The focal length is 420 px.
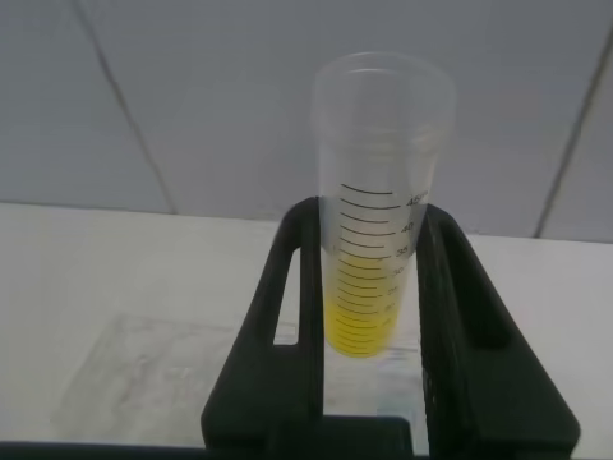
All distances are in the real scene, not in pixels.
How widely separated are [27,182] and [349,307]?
1.679ft

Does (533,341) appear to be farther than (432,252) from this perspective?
Yes

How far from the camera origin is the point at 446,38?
289 mm

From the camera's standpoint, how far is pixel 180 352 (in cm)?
36.6

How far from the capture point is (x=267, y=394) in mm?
72

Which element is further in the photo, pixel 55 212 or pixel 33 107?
pixel 55 212

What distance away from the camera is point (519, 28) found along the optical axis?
0.896 feet

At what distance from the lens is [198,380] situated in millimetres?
345

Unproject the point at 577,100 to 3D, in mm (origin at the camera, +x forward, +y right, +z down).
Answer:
(297, 204, -97)

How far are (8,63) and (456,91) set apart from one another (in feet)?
1.294

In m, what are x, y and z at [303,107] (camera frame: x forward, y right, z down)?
(0.356, -0.002, -0.104)

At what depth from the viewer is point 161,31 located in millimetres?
334

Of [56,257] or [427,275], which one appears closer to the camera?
[427,275]

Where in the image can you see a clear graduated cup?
[377,203]

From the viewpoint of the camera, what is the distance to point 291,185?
16.58 inches

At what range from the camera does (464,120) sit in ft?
1.084

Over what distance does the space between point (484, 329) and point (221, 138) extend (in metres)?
0.353

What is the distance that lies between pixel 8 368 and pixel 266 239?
256 mm
